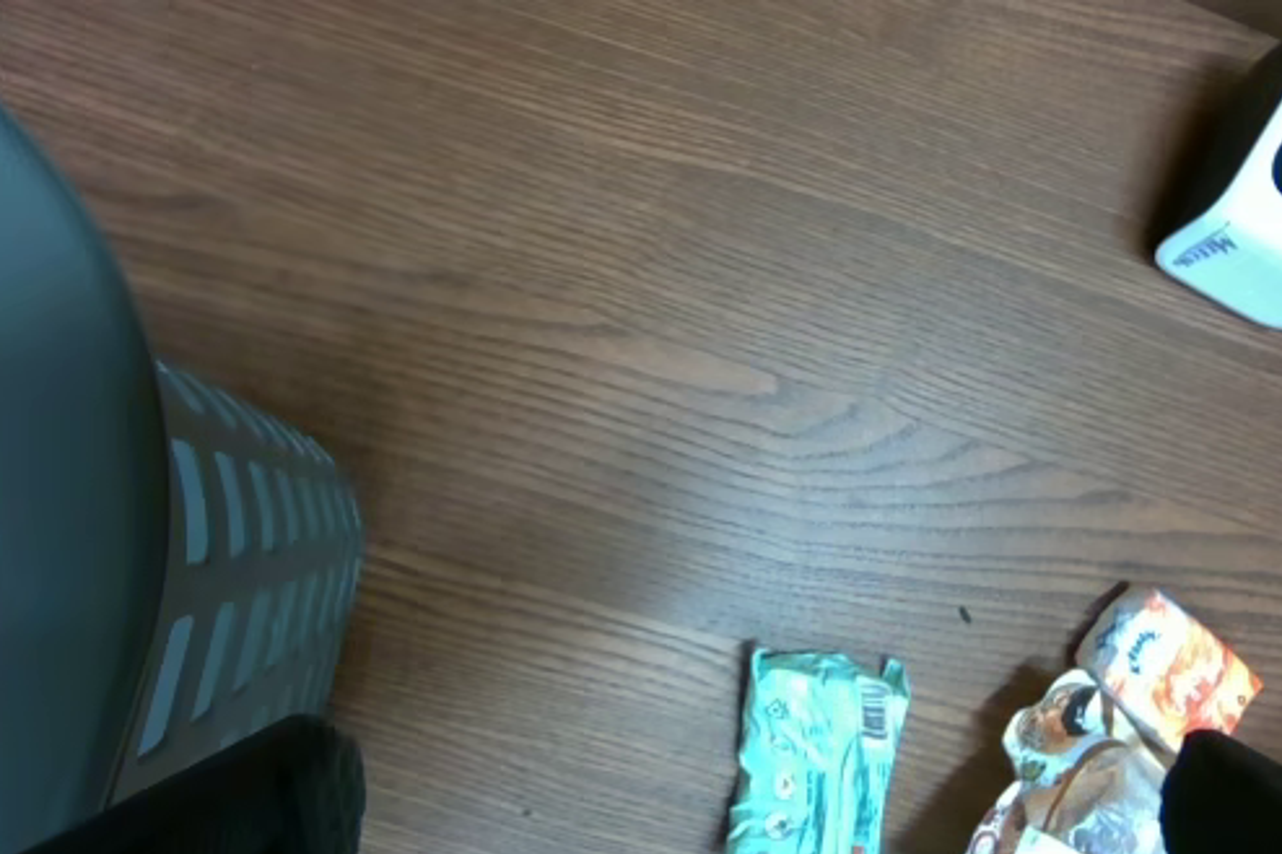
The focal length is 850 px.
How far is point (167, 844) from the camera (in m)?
0.07
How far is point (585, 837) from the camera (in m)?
0.38
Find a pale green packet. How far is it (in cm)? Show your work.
Pixel: (821, 709)
Opposite edges: (738, 788), (887, 806)
Size in the image = sqrt((887 - 738)**2 + (806 - 788)**2) = 150 px
Actual size ~ 6.5 cm
Depth = focal length * actual size / size in the image = 850 * 6.5 / 150 = 36.8 cm
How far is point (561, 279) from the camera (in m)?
0.38
